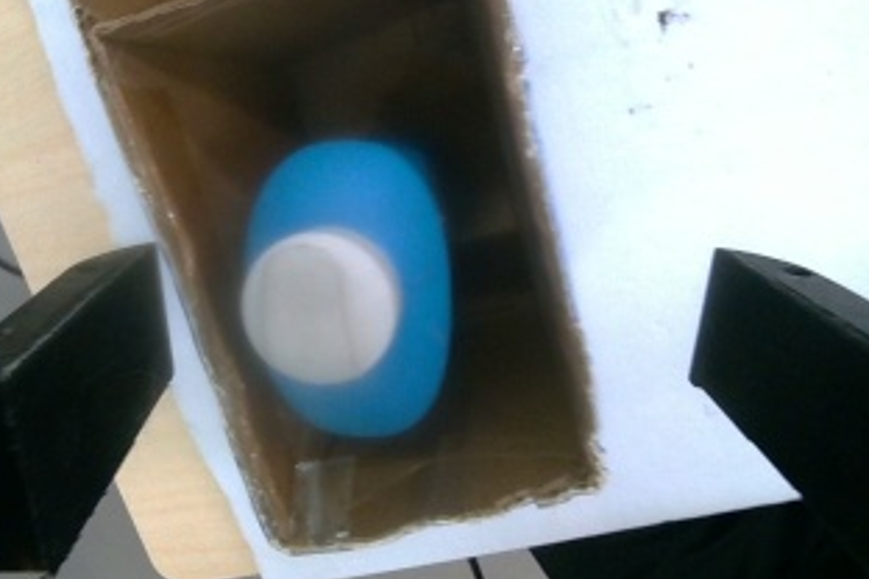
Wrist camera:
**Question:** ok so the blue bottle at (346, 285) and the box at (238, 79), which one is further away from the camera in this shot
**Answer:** The box is further.

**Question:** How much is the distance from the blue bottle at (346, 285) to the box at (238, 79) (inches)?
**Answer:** About 5.6in apart.

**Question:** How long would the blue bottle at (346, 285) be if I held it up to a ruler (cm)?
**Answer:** Around 7.5cm, longest side.

